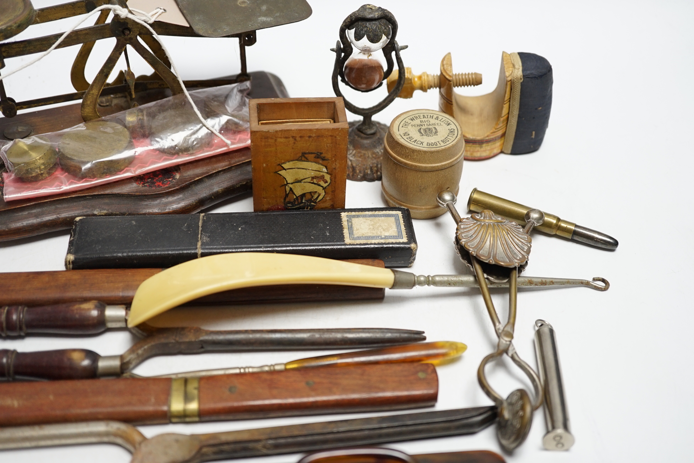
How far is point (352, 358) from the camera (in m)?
0.465
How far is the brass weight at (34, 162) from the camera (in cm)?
51.9
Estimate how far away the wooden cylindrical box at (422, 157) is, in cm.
52.3
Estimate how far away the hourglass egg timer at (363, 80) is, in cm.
53.8
